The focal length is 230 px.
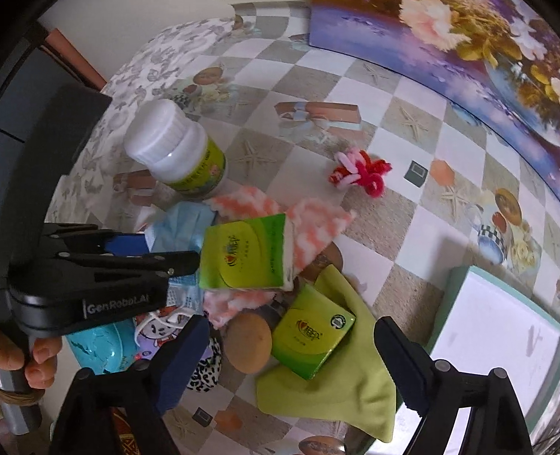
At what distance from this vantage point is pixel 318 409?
0.158 m

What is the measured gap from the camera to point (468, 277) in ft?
0.524

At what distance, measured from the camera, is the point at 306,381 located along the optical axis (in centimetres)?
15.9

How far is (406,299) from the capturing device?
0.173m

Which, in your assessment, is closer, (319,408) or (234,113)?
(319,408)

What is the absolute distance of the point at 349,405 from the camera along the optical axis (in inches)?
5.72

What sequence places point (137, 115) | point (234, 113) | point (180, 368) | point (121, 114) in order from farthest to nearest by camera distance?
point (121, 114), point (234, 113), point (137, 115), point (180, 368)

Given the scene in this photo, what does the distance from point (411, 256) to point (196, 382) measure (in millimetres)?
228

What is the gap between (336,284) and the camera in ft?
0.580

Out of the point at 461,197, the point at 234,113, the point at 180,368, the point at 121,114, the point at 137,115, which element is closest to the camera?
the point at 180,368

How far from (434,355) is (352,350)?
9.4 centimetres

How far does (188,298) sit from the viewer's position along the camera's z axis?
15.4 cm

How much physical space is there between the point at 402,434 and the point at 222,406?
192mm

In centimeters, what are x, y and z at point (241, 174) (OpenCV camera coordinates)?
(-3.9, -5.4, 22.7)

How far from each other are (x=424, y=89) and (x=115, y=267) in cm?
36.0

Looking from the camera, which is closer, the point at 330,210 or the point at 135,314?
the point at 135,314

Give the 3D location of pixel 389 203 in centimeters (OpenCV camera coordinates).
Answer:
(10.0, -2.4, 19.4)

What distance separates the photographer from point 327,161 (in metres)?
0.213

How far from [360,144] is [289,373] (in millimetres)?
226

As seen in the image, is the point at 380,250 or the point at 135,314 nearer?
the point at 135,314

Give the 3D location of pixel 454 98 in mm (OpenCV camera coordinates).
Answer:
(222, -178, 199)

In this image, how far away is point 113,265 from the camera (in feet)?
0.318

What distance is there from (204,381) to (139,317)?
8.2 centimetres
